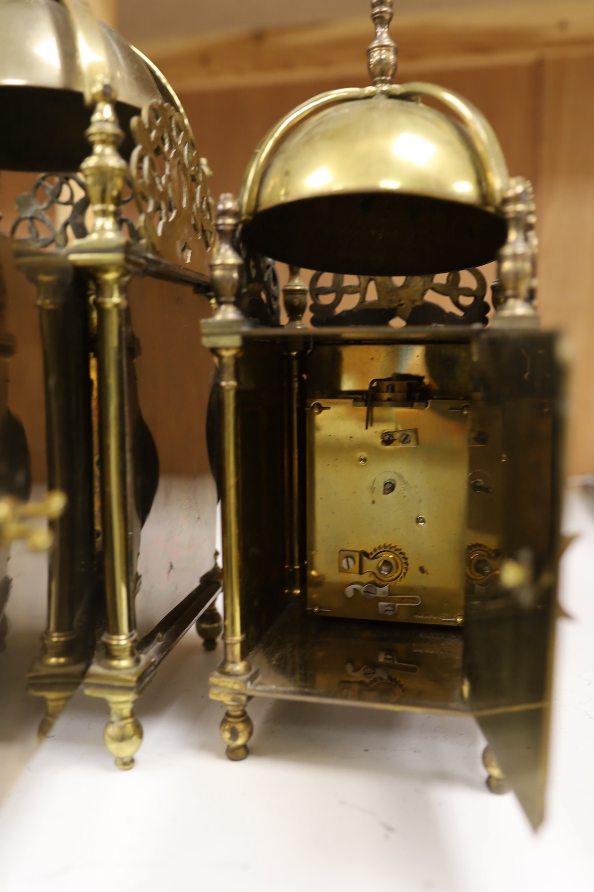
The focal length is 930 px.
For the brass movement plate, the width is 0.061 m.
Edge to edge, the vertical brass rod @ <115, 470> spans 0.010 m.
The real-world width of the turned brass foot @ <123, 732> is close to 0.013 m.
